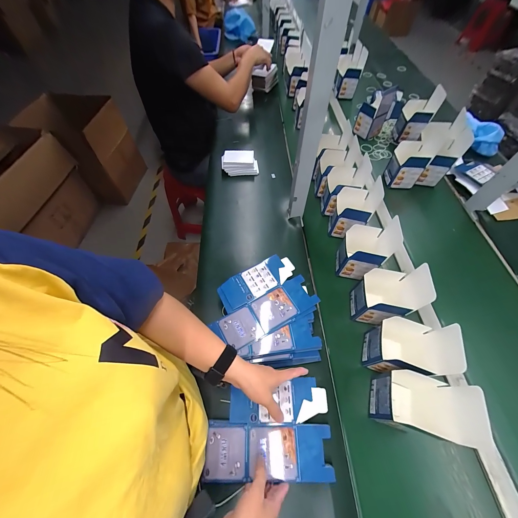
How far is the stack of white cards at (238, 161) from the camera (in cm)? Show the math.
Endpoints: (221, 164), (257, 164)
Actual span: about 13.6 cm
Apparent span = 257 - 221 = 36 px
Focal length: about 230 px
Depth = focal length * actual span / apparent span = 230 * 13.6 / 36 = 86.9 cm
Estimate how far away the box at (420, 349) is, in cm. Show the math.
Endpoints: (363, 342), (464, 349)
Actual span: about 20.2 cm
Apparent span = sqrt((464 - 363)^2 + (349 - 342)^2) = 101 px
Depth = focal length * actual span / apparent span = 230 * 20.2 / 101 = 46.0 cm
